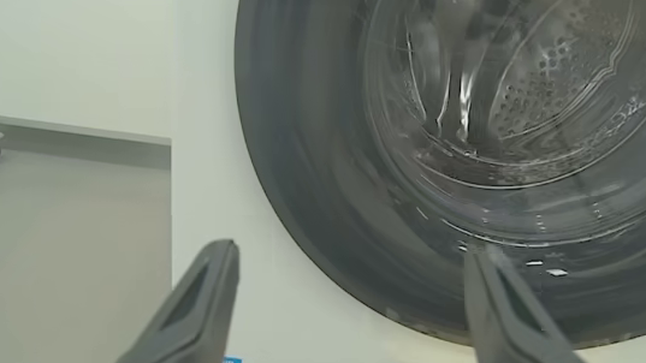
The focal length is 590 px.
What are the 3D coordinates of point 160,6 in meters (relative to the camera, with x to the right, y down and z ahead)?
(-0.291, -0.315, 1.074)

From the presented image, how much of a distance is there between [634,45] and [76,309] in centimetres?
74.3

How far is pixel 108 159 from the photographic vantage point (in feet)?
4.067

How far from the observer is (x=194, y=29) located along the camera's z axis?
441 millimetres

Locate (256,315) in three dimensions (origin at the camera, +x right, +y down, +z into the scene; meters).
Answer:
(-0.060, 0.124, 0.552)

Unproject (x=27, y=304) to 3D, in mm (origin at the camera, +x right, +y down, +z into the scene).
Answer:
(-399, 167, 818)

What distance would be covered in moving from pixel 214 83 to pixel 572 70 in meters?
0.287

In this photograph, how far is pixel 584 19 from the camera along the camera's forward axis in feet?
1.484

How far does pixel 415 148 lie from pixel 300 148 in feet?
0.341

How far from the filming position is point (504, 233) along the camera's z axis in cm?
50.3

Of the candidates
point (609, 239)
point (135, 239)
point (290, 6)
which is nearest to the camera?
point (290, 6)

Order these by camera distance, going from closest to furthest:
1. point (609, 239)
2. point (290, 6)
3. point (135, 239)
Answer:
1. point (290, 6)
2. point (609, 239)
3. point (135, 239)

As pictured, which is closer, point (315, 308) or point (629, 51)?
point (629, 51)

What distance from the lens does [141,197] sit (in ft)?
3.654

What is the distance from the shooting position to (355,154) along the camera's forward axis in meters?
0.463

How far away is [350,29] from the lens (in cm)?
42.7

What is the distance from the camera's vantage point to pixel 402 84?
0.471 m

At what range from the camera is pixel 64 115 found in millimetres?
1199

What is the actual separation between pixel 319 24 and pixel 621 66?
0.249 m

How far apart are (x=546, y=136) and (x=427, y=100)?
111 millimetres

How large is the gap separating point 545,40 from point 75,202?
880 millimetres
